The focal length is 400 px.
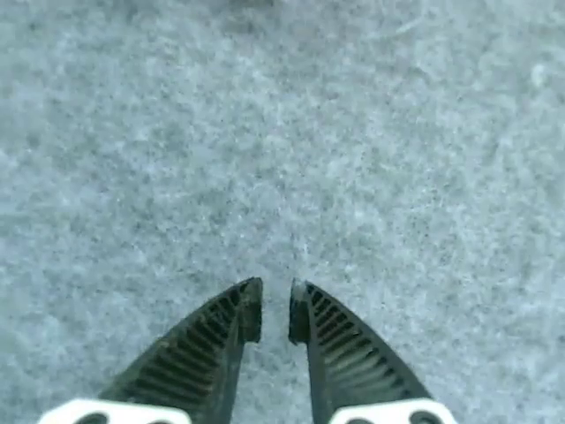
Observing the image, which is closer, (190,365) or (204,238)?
(190,365)

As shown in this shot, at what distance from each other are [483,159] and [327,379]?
0.343ft

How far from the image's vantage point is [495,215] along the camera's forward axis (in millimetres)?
145

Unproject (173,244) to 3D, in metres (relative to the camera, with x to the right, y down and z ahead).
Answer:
(-0.041, 0.011, 0.136)

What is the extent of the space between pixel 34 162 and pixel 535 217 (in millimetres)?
178

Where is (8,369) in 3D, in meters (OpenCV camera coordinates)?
(-0.091, 0.050, 0.127)

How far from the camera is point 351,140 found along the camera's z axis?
0.145m

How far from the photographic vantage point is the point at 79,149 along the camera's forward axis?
13.8 cm

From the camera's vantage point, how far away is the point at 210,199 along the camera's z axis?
5.45 inches

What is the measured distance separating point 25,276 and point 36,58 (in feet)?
0.251

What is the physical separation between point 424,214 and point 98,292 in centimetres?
11.5

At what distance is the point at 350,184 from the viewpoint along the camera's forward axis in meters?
0.143

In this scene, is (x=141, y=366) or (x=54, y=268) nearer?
(x=141, y=366)

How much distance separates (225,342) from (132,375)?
0.022 meters

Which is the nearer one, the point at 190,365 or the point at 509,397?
the point at 190,365

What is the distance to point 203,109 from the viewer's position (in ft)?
0.469

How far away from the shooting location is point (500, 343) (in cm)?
13.9

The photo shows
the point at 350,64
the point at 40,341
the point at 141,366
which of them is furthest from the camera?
the point at 350,64

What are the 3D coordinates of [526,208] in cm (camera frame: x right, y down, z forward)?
(8.6, -0.2, 14.6)

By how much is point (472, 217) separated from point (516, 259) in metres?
0.021

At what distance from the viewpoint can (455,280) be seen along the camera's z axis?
0.462 feet

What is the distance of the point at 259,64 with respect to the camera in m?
0.147

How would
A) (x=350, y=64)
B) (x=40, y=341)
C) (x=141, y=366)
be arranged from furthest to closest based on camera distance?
(x=350, y=64)
(x=40, y=341)
(x=141, y=366)
